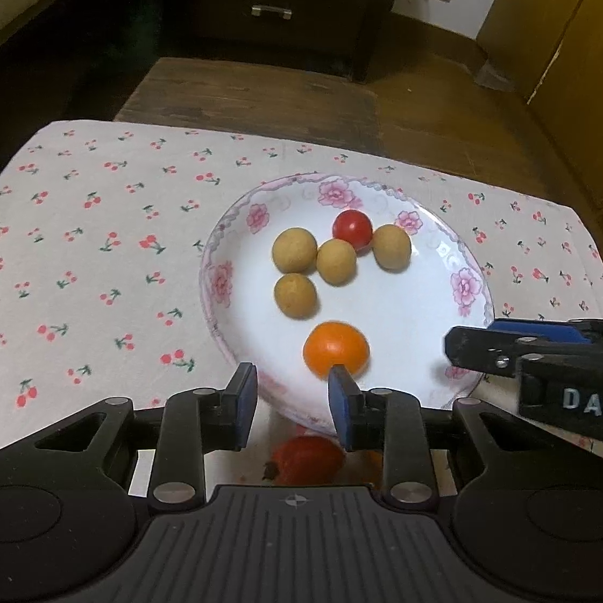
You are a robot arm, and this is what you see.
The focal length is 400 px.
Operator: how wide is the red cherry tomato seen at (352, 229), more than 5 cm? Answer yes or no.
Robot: No
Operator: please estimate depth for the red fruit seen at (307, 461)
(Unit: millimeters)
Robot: About 182 mm
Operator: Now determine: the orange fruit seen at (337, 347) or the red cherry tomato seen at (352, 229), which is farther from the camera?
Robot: The red cherry tomato
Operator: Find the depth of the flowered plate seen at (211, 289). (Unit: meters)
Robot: About 0.218 m
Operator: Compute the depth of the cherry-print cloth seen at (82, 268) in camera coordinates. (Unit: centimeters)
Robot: About 24.1 cm
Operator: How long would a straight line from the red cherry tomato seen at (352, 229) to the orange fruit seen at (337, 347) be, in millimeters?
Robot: About 89 mm
